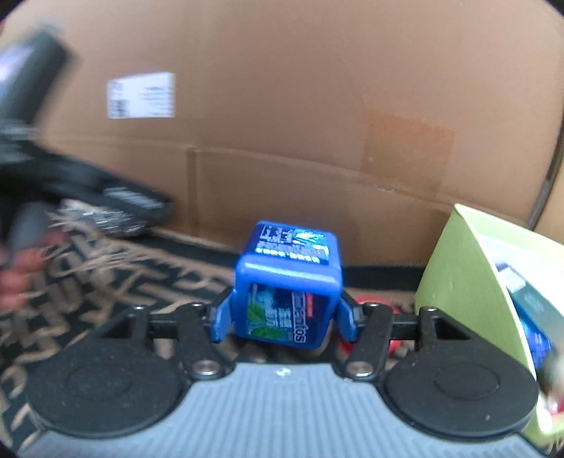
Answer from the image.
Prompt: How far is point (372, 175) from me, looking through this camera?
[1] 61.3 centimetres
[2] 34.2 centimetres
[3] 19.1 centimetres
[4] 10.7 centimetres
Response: [3]

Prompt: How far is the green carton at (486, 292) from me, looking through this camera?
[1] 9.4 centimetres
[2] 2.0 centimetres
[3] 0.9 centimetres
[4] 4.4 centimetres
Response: [1]

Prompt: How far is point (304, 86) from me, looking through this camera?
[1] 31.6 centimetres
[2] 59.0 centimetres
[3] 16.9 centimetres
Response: [3]

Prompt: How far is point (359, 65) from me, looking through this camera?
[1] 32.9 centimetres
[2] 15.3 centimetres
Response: [2]

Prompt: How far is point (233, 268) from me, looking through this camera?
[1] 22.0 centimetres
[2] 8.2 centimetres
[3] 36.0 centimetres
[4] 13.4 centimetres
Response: [1]

